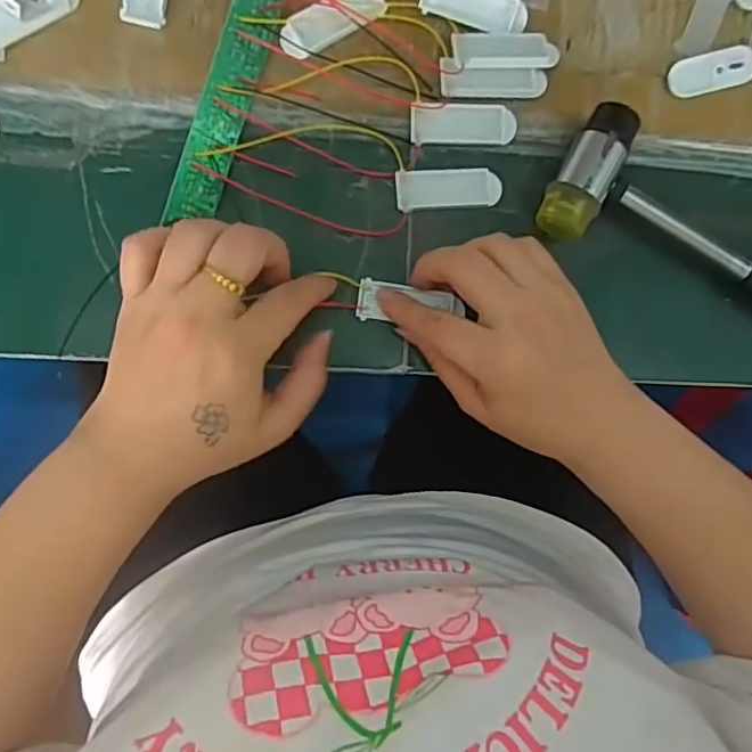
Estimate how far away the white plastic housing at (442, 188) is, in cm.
34.7
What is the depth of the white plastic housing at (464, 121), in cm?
34.5
